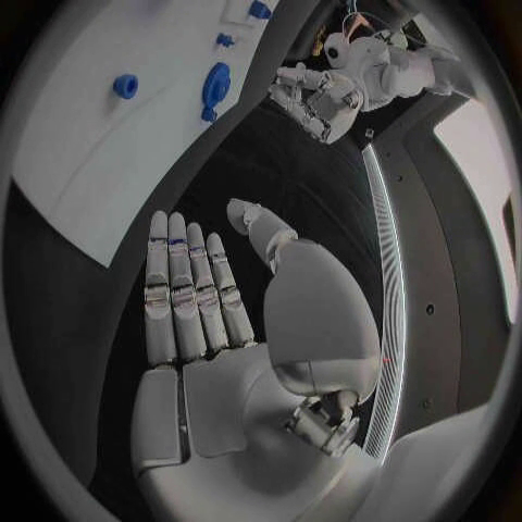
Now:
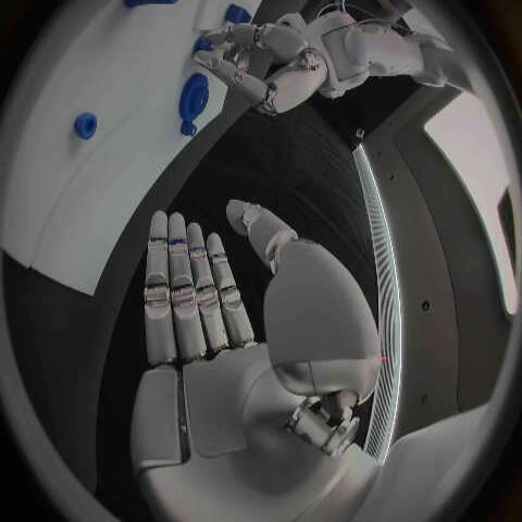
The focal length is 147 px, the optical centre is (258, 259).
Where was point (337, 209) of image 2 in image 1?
[345, 207]
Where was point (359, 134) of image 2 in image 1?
[369, 134]
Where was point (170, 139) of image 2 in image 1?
[191, 124]
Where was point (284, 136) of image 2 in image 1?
[294, 132]
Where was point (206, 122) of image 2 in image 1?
[224, 110]
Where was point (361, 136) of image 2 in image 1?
[371, 136]
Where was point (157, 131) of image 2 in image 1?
[180, 113]
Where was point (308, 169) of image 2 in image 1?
[317, 166]
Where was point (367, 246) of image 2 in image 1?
[373, 246]
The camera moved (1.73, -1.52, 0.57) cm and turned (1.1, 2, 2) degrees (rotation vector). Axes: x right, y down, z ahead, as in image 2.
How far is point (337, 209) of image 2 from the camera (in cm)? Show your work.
Same point in image 1: (345, 207)
Lens distortion: too large to triangulate
Depth by eye ~ 120.3 cm
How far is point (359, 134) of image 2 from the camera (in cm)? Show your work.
Same point in image 1: (369, 134)
Lens distortion: too large to triangulate
Depth by eye ~ 190.6 cm
